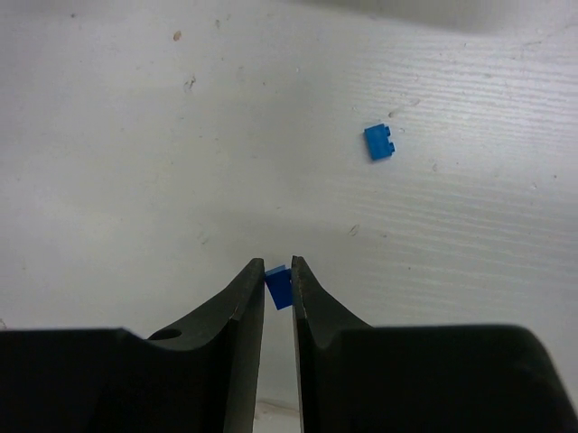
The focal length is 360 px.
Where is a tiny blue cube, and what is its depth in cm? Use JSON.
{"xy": [380, 146], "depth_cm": 17.2}
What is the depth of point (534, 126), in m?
0.161
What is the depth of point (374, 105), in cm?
17.6
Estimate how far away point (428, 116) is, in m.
0.171
